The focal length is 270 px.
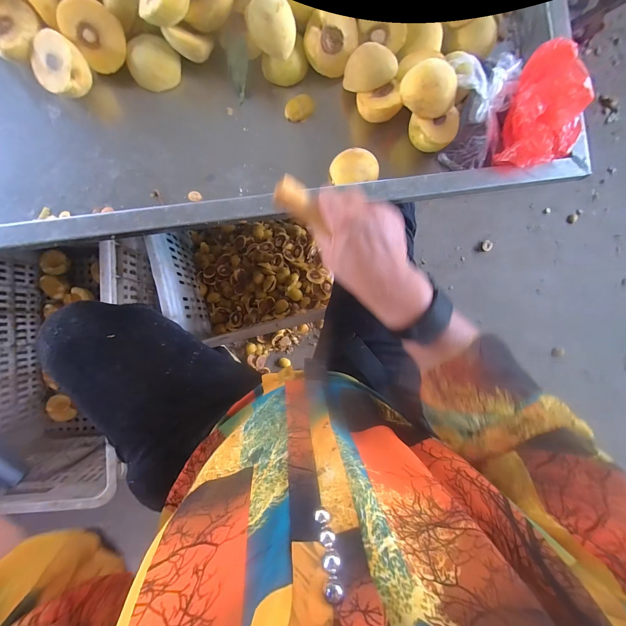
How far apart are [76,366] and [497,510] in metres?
0.44

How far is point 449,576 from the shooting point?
0.494ft

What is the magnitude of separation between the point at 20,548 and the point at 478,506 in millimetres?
382

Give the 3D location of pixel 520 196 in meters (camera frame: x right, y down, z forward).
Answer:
(0.592, -0.334, 0.783)

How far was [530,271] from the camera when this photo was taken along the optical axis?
792mm

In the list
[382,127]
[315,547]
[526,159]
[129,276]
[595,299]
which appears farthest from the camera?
[595,299]

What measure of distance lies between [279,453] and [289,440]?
14 millimetres

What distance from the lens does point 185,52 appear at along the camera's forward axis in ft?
1.13

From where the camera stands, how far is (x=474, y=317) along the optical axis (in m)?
0.78

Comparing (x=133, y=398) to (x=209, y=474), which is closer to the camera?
(x=209, y=474)

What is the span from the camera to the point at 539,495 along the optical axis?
193 mm

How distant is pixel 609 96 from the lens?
0.84 meters

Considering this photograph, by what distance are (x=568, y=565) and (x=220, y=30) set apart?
0.59m

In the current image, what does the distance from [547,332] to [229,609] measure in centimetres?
98.2

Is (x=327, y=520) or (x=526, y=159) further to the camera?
(x=526, y=159)

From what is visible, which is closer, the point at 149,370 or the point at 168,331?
the point at 149,370

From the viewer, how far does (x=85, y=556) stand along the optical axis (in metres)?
0.28

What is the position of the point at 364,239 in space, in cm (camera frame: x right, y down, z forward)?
(4.3, -6.1, 22.8)

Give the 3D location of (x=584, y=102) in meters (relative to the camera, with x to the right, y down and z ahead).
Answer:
(0.309, -0.240, 0.312)

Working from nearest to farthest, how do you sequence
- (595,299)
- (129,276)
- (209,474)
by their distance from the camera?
(209,474)
(129,276)
(595,299)

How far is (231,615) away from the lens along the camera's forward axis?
0.479ft

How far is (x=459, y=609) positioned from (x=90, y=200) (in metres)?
0.52

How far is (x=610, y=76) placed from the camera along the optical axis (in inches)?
33.20
